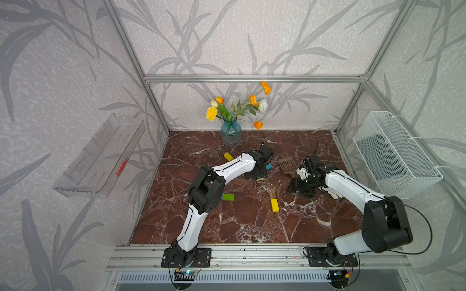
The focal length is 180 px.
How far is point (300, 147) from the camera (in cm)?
114.8
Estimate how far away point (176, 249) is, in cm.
65.2
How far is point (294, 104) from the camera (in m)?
1.127
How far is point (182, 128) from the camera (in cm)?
127.4
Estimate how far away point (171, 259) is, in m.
0.740
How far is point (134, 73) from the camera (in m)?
0.910
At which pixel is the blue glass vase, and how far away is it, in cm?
(231, 131), 105.9 cm
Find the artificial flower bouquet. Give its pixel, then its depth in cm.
(216, 110), 92.4 cm
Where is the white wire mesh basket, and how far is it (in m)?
(407, 175), 0.609 m
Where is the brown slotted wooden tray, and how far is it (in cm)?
(288, 166), 105.2 cm
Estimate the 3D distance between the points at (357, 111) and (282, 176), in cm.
61.1
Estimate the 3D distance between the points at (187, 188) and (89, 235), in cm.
41.6
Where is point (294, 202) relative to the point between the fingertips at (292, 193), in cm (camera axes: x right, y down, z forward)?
2.0, 5.8, 3.8
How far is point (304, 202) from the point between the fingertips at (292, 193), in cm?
10.0
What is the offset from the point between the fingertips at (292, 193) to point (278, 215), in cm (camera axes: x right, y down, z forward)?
-6.5, 10.9, -0.5
